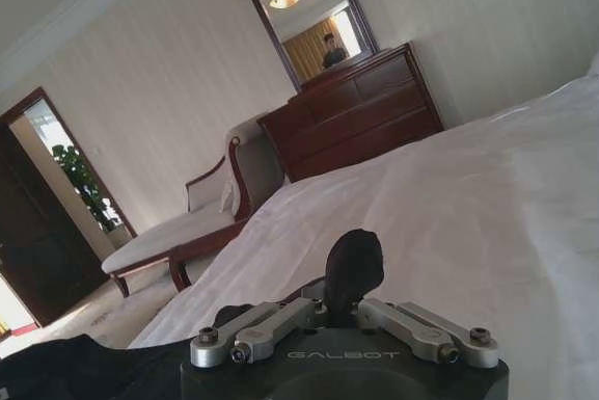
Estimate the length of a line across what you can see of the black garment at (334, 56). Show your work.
Actual size ≈ 18.6 cm
Edges: (323, 62), (345, 51)
Apparent size = √((345 - 323)² + (62 - 51)²) = 25 px
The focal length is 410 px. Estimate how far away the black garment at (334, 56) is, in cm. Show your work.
Distance from the camera = focal length × actual size / apparent size = 410 × 18.6 / 25 = 305.0 cm
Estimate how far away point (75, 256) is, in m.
4.566
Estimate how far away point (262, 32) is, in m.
3.167
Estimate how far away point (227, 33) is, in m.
3.244
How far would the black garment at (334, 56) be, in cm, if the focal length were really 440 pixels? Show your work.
Distance from the camera = focal length × actual size / apparent size = 440 × 18.6 / 25 = 327.4 cm
